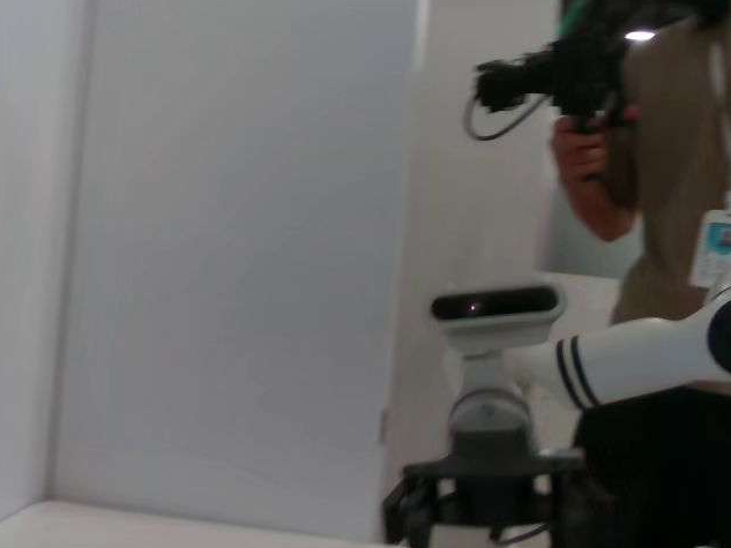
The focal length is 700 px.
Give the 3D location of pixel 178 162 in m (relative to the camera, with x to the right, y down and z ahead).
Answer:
(-0.223, -0.134, 0.839)

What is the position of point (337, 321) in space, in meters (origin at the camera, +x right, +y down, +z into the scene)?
(-0.033, 0.056, 0.823)

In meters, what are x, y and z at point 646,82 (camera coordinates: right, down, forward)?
(0.349, -0.239, 0.891)

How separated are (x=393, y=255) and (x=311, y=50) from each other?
26.4cm

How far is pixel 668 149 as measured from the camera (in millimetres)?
872

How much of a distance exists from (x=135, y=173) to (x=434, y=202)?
30.16 inches

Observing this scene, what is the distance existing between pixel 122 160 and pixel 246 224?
0.546ft

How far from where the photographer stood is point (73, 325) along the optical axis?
0.83 meters

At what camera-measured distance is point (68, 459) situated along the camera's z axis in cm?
82.4

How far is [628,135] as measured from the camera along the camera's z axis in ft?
2.98

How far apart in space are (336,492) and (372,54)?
1.689 feet

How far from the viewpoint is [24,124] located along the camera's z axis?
718 millimetres

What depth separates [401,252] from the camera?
32.57 inches

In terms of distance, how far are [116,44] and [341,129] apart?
29.0 cm

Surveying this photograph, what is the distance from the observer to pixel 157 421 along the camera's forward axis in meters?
0.82

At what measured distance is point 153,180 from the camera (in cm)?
83.8

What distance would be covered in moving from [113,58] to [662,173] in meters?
0.68

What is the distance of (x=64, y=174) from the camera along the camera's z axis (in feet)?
2.61
